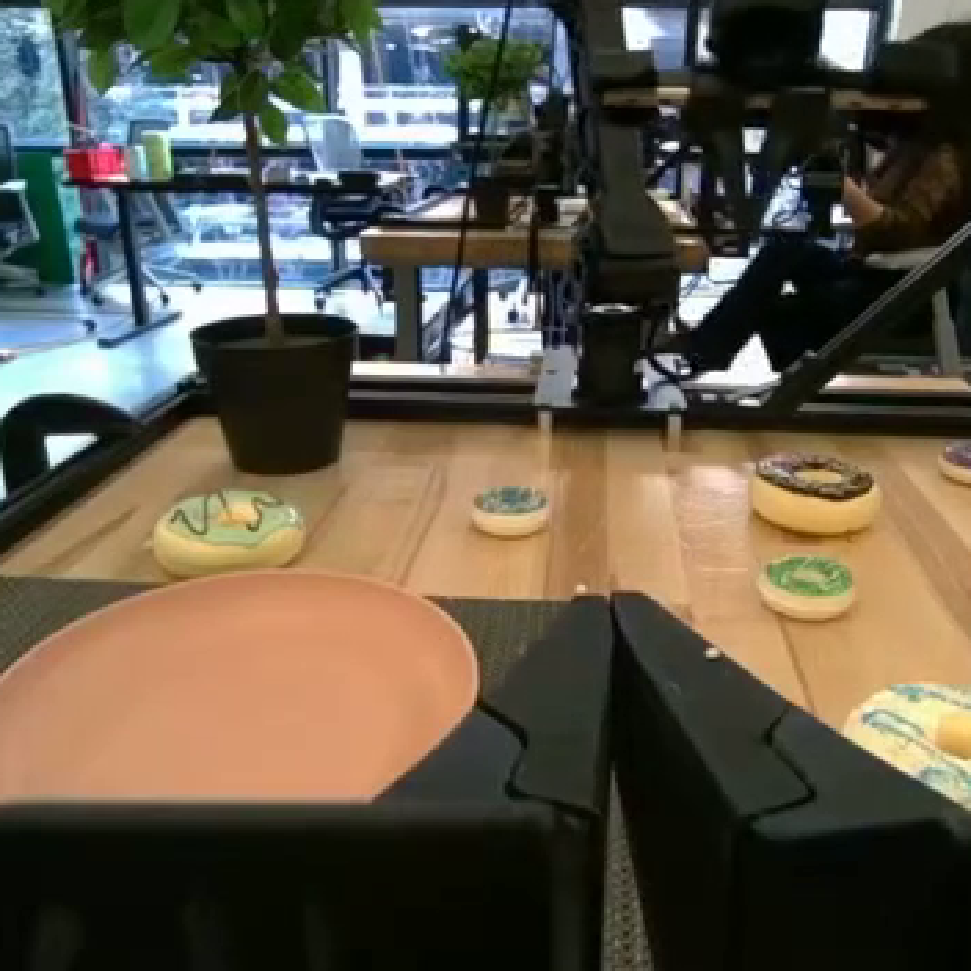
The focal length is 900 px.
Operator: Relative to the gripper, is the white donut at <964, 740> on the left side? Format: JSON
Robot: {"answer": false}
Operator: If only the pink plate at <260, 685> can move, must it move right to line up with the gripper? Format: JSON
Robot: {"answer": true}
